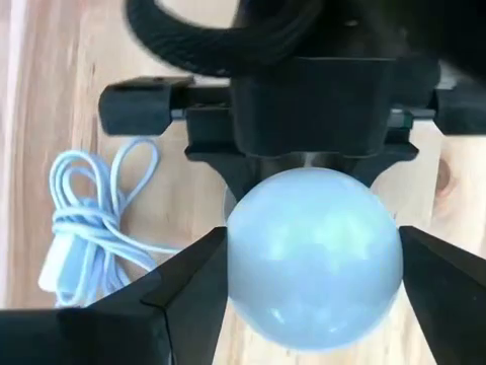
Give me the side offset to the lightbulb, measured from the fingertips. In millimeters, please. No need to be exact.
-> left 2mm
